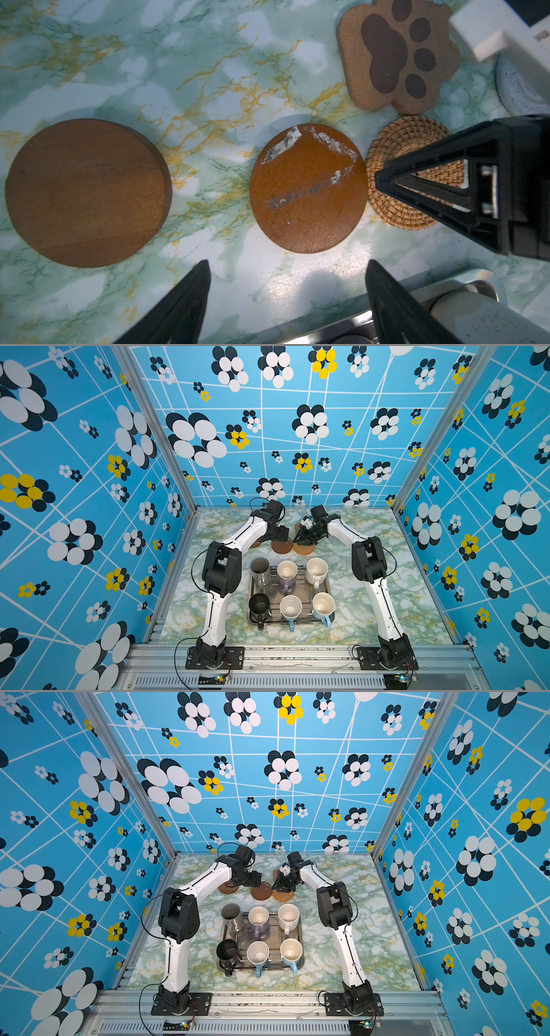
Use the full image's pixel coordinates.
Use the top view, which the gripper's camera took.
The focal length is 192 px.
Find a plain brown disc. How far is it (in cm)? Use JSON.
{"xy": [86, 194], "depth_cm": 14.9}
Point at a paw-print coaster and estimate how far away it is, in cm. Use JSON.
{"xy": [395, 56], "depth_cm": 18.4}
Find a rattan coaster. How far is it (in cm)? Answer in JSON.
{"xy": [410, 137], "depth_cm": 18.6}
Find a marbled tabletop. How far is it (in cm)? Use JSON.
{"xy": [207, 75], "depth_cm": 16.7}
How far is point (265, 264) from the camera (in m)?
0.181
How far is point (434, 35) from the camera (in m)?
0.189
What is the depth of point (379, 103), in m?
0.183
